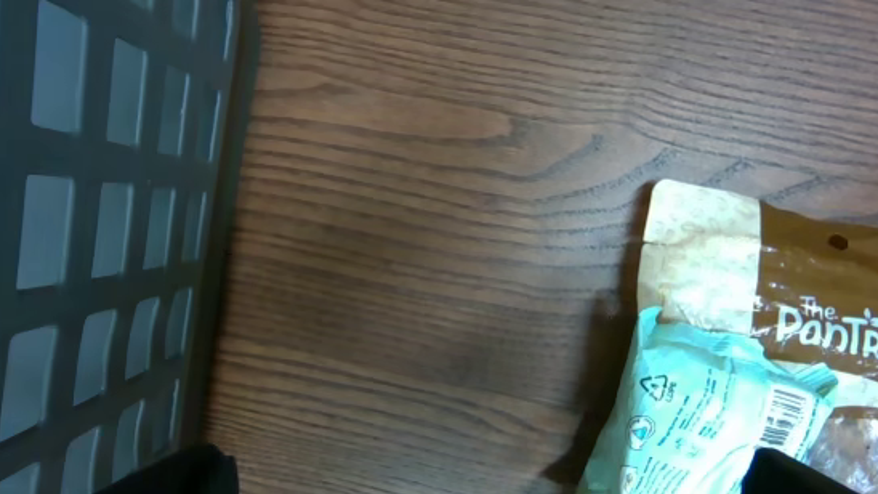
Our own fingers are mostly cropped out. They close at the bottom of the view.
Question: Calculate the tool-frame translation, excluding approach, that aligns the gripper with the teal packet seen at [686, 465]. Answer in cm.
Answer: 7.6 cm to the right, then 6.7 cm down

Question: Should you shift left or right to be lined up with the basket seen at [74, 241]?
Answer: left

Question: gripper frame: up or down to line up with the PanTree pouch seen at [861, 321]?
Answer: down

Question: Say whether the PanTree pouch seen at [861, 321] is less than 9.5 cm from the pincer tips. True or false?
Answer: false

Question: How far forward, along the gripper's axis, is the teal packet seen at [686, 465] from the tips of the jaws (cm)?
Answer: roughly 6.9 cm

